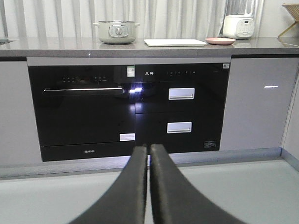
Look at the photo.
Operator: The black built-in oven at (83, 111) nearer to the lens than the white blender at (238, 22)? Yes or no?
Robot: Yes
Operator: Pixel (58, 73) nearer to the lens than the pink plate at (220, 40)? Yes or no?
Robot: Yes
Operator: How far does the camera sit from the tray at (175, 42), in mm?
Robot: Roughly 1614 mm
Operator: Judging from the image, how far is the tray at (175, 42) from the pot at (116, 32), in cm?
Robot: Roughly 40.1 cm
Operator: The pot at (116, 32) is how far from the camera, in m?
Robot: Roughly 1.459 m
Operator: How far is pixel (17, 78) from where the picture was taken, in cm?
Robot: Roughly 131.6 cm
